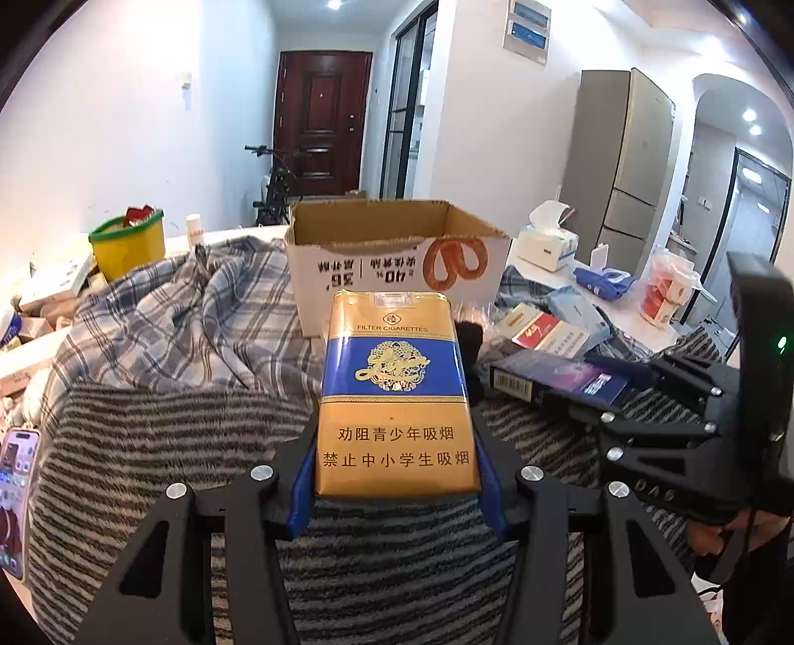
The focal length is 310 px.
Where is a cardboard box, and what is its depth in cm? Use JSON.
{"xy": [354, 245], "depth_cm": 24.2}
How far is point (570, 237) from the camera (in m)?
0.518
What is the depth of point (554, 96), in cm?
128.0
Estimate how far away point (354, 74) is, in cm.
285.1
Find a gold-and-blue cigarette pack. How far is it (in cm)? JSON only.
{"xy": [395, 433], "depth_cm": 9.1}
